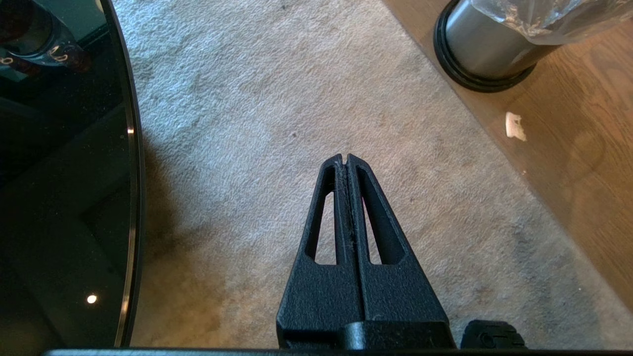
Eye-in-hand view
The surface at (265, 175) lies at roughly 65.7 centimetres from the camera.
As the crow flies, the surface at (428, 247) to the surface at (265, 175) is 35.8 centimetres.
The surface at (491, 223) sits 65.6 centimetres from the camera.
The surface at (428, 247) appears at a camera distance of 65.0 centimetres.
The distance from the camera to the surface at (397, 103) is 67.6 centimetres.
The surface at (229, 341) is at a depth of 61.5 centimetres.
